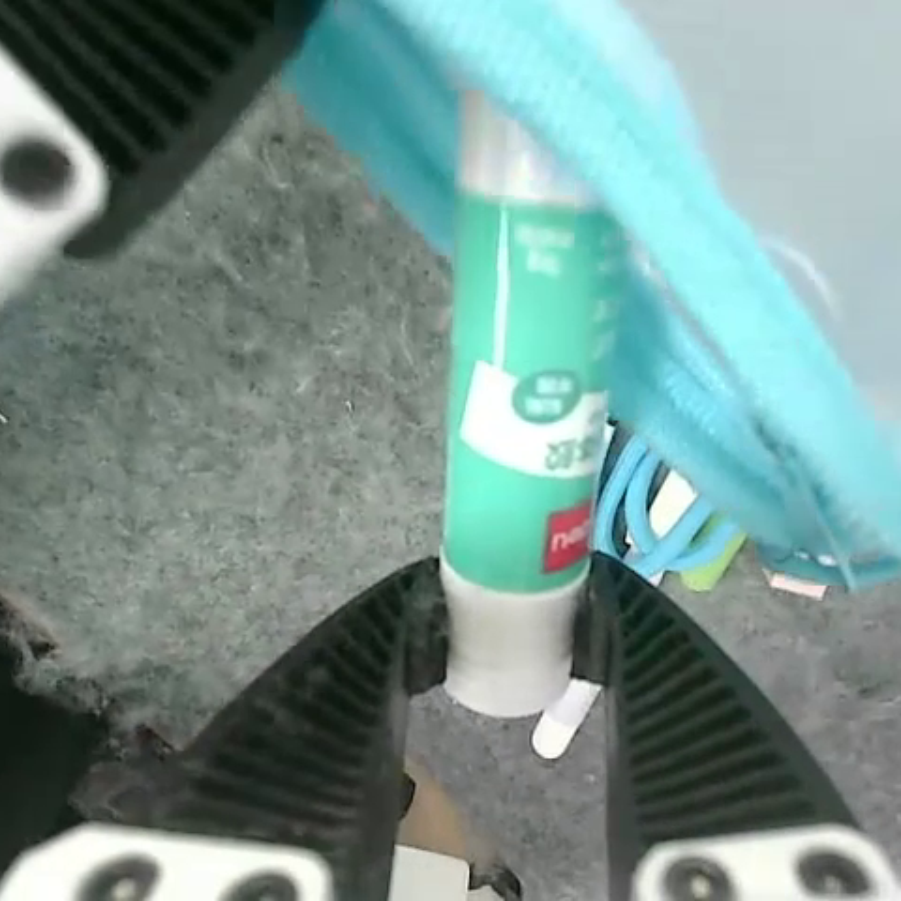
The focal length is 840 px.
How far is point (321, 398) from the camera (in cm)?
22.3
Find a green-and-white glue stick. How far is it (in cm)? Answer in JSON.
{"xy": [537, 258], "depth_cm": 9.9}
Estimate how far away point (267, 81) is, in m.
0.106
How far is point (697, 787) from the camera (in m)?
0.088
